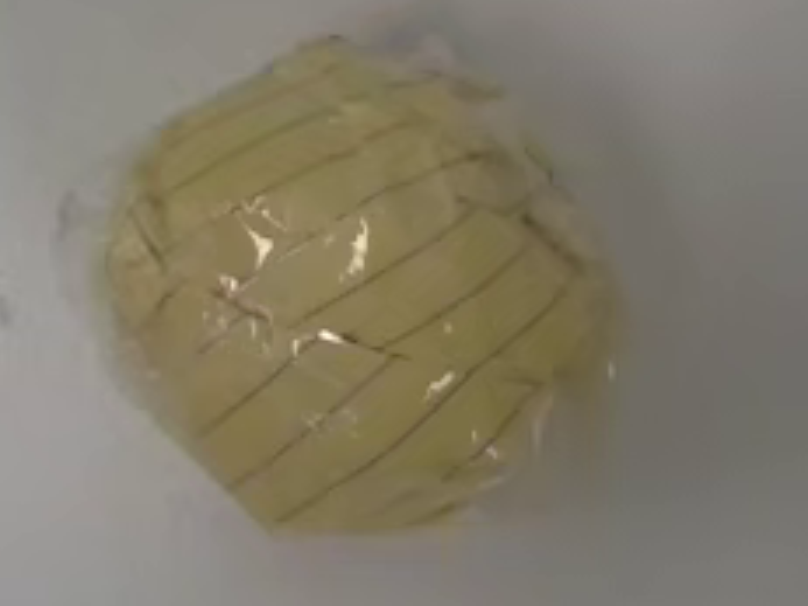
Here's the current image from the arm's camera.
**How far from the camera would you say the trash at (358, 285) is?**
16.5 cm from the camera.

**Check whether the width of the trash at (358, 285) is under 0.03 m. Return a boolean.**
False

